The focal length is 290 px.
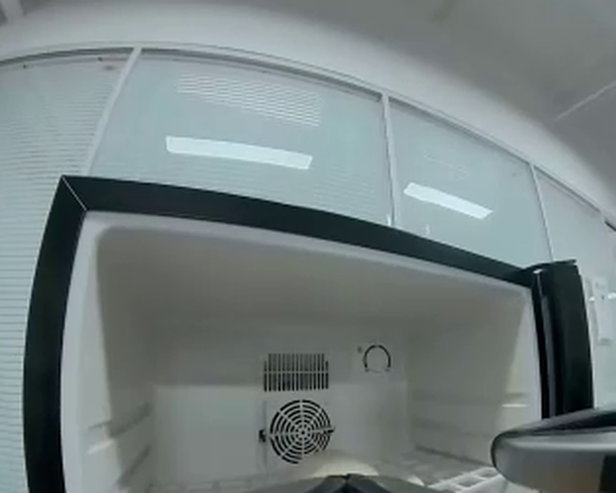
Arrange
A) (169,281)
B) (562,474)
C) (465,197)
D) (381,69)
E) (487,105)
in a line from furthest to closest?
(487,105)
(381,69)
(465,197)
(169,281)
(562,474)

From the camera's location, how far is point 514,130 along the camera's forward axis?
1.745m

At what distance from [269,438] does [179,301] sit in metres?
0.186

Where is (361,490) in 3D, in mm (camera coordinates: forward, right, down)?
(73, 16, 78)

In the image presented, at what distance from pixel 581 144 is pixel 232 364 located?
3.345 metres

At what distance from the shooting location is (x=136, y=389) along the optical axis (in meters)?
0.205

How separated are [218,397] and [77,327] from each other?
21.8cm

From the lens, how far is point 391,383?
37.1 cm

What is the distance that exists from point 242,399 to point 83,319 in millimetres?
229

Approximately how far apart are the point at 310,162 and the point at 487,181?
3.115 ft

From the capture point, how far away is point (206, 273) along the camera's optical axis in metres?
0.193

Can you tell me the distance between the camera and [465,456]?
24.9 cm

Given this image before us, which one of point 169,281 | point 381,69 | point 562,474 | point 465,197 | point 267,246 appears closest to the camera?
point 562,474

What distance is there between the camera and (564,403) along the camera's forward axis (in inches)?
7.41

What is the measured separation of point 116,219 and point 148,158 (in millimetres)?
947

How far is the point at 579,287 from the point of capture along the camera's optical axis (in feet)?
0.724

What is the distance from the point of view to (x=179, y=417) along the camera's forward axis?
272 mm

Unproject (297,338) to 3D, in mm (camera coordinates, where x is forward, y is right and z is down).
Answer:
(354, -15, 113)

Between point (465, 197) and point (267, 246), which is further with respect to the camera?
point (465, 197)

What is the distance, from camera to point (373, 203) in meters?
1.113

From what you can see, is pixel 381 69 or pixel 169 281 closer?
pixel 169 281

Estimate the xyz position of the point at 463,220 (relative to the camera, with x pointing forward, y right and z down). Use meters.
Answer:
(1.230, 0.679, -0.140)

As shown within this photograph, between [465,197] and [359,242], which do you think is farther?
[465,197]
